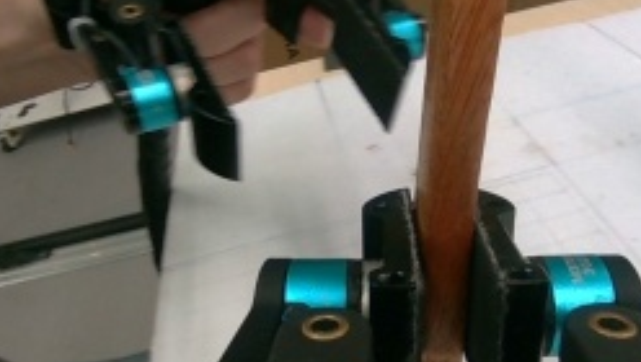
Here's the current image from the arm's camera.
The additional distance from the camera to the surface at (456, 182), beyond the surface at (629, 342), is 2.3 centimeters.
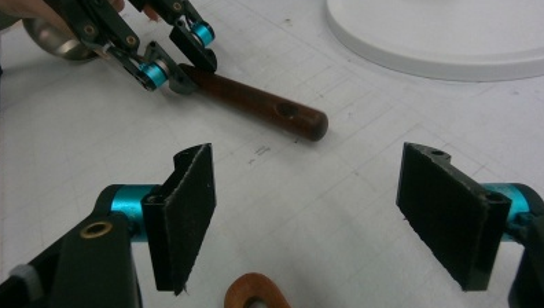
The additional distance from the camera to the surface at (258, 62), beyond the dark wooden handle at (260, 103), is 5.3 centimeters.
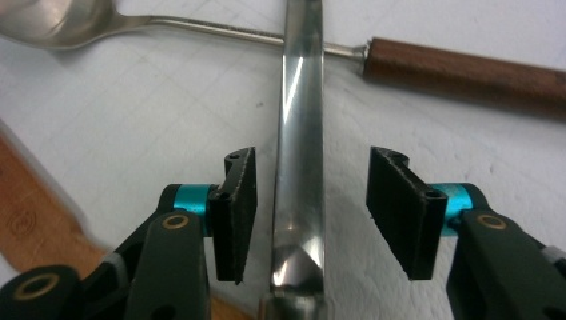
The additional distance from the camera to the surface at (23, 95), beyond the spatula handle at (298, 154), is 4.7 centimeters.
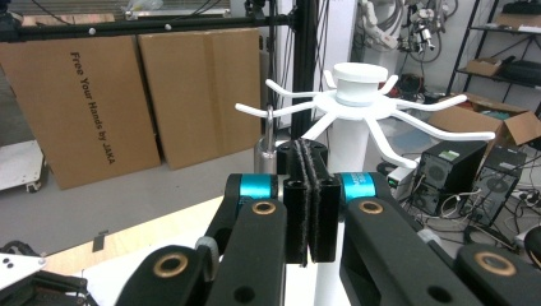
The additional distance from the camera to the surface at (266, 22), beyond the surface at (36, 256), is 90.8 centimeters.
